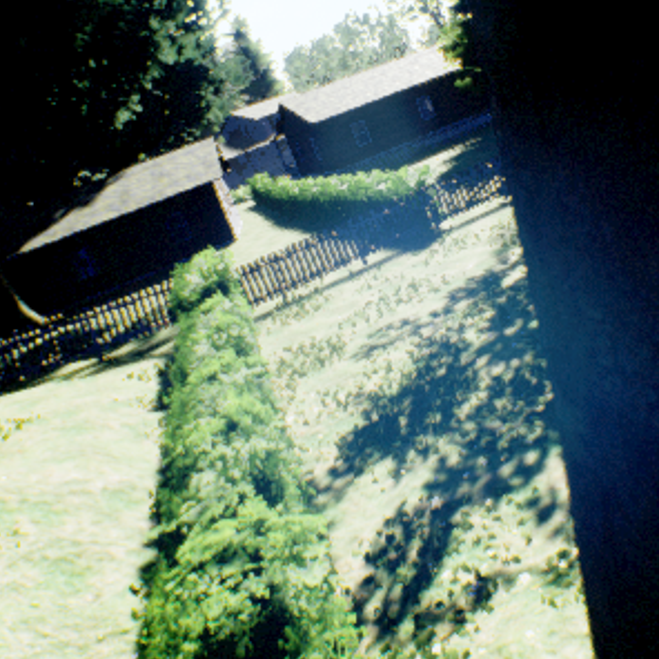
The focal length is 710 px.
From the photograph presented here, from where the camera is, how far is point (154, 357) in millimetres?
18844

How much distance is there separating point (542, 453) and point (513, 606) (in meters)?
2.47

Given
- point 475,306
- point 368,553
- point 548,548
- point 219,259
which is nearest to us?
point 548,548

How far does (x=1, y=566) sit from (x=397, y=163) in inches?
1604

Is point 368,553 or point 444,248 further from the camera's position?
point 444,248

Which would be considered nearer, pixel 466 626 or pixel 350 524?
pixel 466 626

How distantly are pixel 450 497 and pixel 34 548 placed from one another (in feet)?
16.4

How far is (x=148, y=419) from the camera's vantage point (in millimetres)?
13452

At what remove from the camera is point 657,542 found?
1407 millimetres

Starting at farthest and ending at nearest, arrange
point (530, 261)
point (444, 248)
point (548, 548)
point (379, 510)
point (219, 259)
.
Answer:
point (444, 248) → point (219, 259) → point (379, 510) → point (548, 548) → point (530, 261)

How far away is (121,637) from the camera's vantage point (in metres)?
8.19

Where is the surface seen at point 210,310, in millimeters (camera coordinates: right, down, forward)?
(-2234, -472, 14132)

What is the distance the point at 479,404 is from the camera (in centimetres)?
981

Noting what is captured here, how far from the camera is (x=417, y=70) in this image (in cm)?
4693

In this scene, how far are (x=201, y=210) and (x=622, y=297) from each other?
125 feet

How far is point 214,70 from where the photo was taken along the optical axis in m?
56.3

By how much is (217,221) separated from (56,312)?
9402mm

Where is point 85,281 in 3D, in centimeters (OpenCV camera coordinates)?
(-1252, -280, 3839)

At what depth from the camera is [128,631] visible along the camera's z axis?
8.25 meters

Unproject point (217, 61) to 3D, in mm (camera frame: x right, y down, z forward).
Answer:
(-8915, -21542, 54755)

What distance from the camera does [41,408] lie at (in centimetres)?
1487

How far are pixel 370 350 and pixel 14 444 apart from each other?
607 centimetres

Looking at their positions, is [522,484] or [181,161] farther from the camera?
[181,161]
